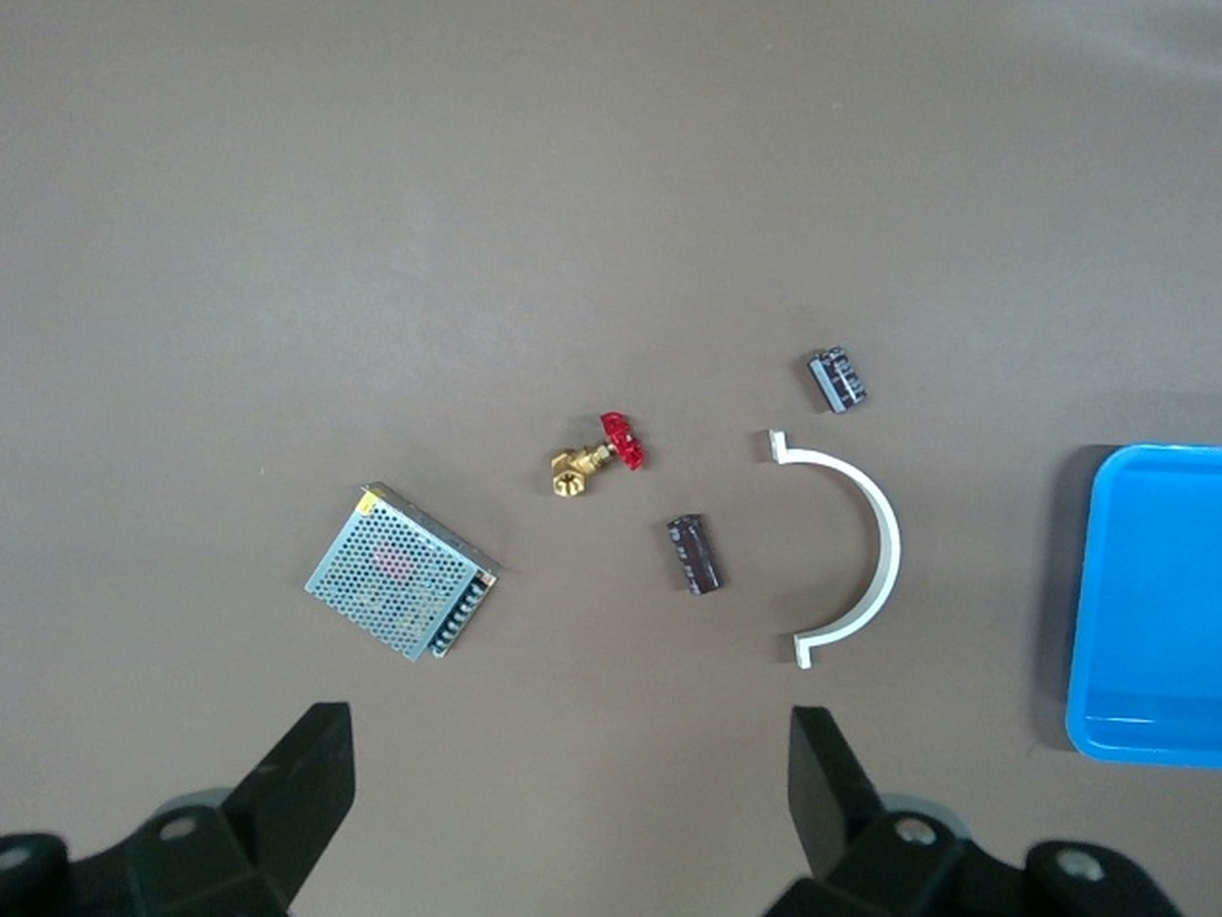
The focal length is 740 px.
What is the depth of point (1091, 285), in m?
0.598
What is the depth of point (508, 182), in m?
0.600
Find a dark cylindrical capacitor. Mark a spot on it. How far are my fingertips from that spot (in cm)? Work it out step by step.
Where the fingertips would meet: pixel (570, 746), depth ≈ 16.4 cm
Dark cylindrical capacitor: pixel (690, 535), depth ≈ 60.6 cm
Ahead = object depth - fingertip depth = 60.6 - 16.4 = 44.2 cm
Right of the fingertips ≈ 7.0 cm
Down from the fingertips ≈ -0.6 cm
Distance = √(ahead² + right² + down²) = √(44.2² + 7.0² + (-0.6)²) = 44.8 cm
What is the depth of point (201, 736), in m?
0.658
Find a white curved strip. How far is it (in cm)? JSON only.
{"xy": [860, 616], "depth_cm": 60.5}
